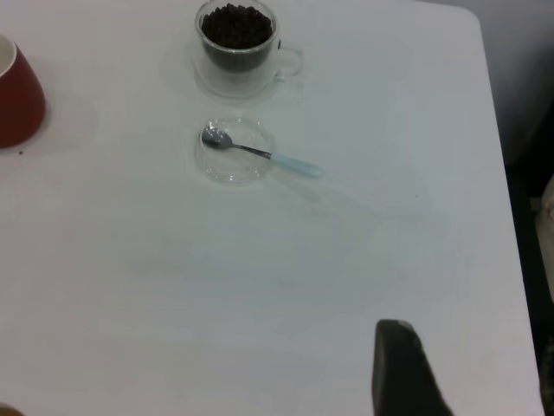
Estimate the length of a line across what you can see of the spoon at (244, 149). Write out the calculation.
Actual size ≈ 13.3 cm
Opposite edges: (201, 133), (317, 177)
Size in the image = √((317 − 201)² + (177 − 133)²) = 124 px
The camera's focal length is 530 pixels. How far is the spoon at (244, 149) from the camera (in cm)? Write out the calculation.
Depth = focal length × actual size ÷ size in the image = 530 × 13.3 ÷ 124 = 56.8 cm
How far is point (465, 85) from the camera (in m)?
0.65
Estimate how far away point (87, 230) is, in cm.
50.7
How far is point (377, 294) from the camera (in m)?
0.50
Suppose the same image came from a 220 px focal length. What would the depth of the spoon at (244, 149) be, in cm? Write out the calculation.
Depth = focal length × actual size ÷ size in the image = 220 × 13.3 ÷ 124 = 23.6 cm
